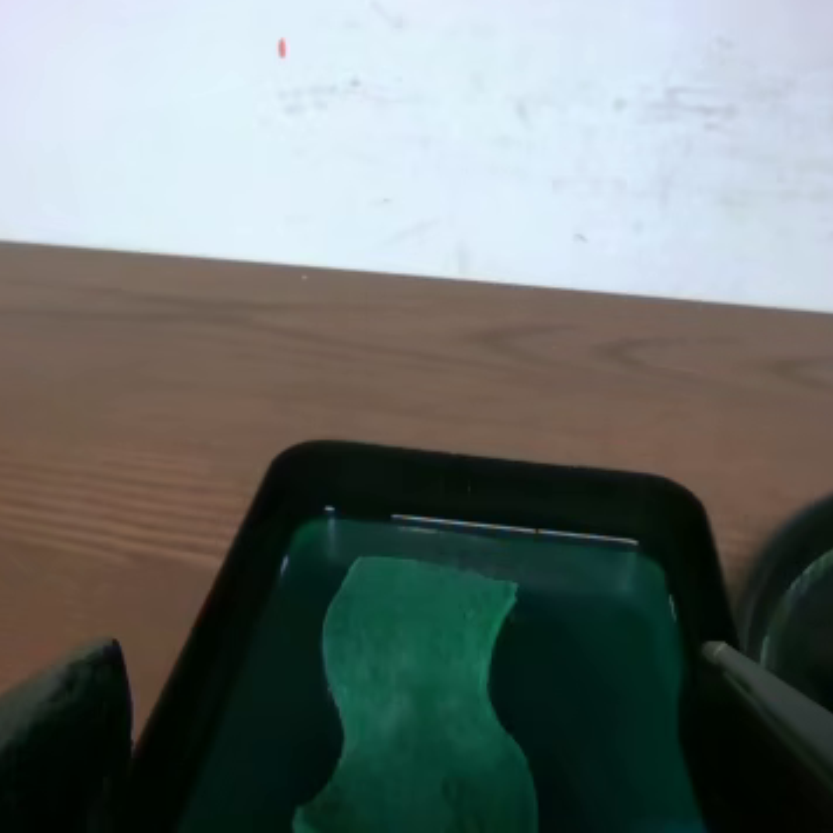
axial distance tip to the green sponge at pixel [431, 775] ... 8.4 cm
